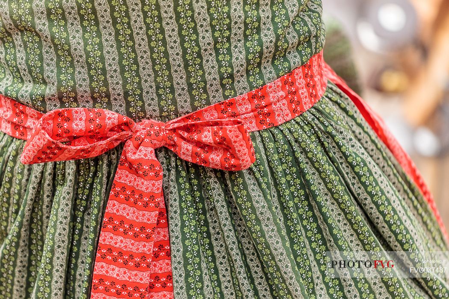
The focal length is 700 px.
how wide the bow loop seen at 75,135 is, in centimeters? 4.6 cm, roughly.
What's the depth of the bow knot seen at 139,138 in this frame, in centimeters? Roughly 63.4 cm from the viewpoint.
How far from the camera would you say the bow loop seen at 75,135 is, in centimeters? Approximately 62.9 cm.
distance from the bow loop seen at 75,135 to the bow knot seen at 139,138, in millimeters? 57 mm
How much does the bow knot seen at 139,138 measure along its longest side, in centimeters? Approximately 19.6 cm.
